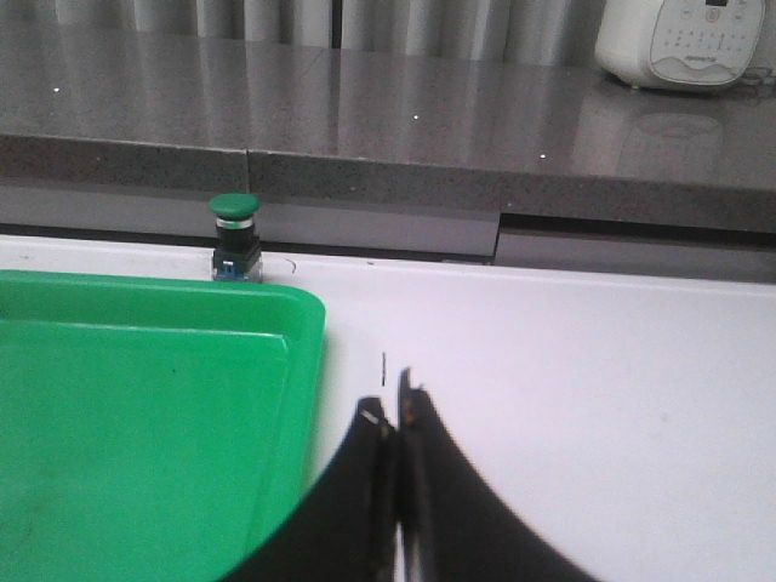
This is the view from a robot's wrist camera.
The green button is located 0.37 m from the end effector's fingertips.
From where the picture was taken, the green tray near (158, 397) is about 0.36 m away.
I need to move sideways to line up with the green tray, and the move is 0.14 m to the left.
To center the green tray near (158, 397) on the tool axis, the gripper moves 0.14 m to the left and 0.12 m down.
